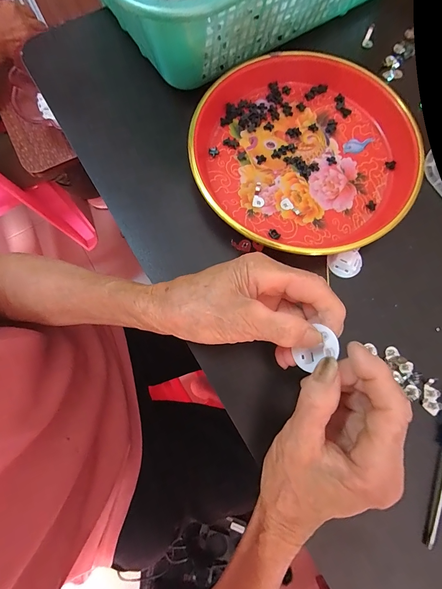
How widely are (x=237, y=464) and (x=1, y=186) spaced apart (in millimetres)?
762

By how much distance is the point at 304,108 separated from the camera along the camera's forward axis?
1.028 ft

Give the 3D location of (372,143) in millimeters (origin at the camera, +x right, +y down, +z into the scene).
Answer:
(160, -160, 308)

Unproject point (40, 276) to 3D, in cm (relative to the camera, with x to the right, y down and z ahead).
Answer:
(-15.9, -1.6, 25.7)

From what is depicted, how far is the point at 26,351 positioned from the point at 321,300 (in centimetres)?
24.4

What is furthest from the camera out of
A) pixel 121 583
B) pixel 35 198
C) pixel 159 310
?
pixel 35 198

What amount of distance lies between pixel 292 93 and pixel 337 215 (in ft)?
0.49

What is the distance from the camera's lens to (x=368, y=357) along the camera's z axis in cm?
17.4

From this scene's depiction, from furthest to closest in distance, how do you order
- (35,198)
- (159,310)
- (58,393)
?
(35,198), (58,393), (159,310)

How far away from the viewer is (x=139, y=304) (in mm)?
206

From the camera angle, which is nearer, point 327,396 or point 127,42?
point 327,396

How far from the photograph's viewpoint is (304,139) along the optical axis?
1.003ft

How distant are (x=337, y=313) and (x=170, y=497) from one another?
1.086 ft

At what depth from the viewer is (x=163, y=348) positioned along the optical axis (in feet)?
1.70

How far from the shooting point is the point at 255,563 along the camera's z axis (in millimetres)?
195

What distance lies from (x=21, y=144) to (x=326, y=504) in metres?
0.72

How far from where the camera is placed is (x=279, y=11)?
0.28 metres

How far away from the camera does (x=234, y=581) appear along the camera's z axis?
203 mm

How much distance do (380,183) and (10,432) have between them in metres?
0.38

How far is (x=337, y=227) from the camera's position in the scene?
284 mm

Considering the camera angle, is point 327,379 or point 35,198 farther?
point 35,198

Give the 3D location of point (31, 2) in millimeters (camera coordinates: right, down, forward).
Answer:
(-437, -675, 673)

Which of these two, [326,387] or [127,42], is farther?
[127,42]
